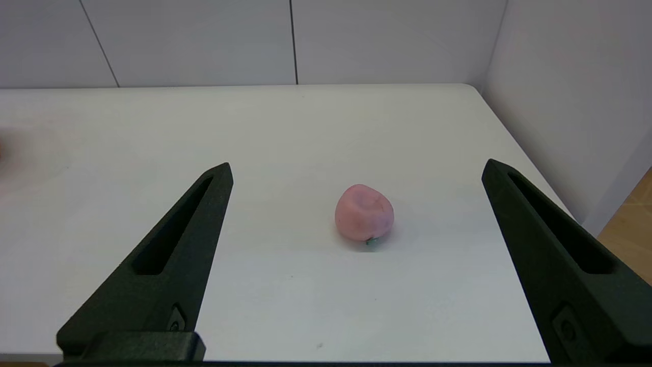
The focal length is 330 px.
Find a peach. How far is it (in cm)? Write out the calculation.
Location: (363, 209)
Edges: (338, 202), (389, 228)
Apparent span = √((389 − 338)² + (228 − 202)²) = 57 px
Actual span ≈ 5.8 cm
Depth = focal length × actual span / apparent span = 330 × 5.8 / 57 = 33.6 cm
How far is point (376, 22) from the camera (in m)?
0.62
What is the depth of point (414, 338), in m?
0.26
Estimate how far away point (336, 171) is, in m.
0.45
